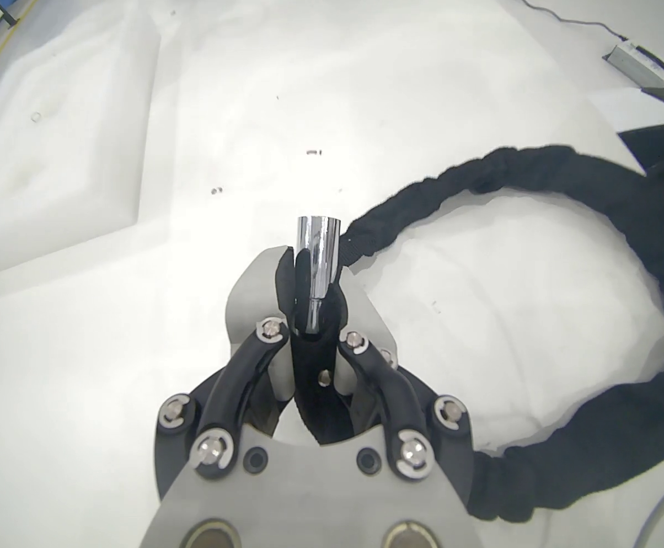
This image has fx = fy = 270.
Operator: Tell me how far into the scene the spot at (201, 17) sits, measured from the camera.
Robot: The camera is 0.304m from the spot at (201, 17).
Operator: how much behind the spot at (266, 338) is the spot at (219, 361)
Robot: I'd say 0.067m.
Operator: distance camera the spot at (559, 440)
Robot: Maybe 0.114m.
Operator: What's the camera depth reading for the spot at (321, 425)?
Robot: Around 0.107m.
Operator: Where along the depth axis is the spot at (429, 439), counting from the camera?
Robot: Estimated at 0.069m.
